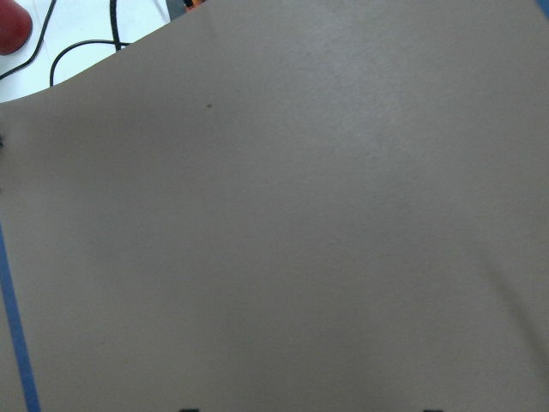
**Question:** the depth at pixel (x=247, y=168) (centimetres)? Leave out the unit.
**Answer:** 26.2

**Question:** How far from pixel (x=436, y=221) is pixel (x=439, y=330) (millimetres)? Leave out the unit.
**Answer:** 61

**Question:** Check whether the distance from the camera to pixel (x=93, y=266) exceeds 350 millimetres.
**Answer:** No.

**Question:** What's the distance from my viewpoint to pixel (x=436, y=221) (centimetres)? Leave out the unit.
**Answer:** 23.0

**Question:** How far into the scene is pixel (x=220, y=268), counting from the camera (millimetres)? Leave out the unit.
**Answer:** 252

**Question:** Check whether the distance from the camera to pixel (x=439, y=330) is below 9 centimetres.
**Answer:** No.

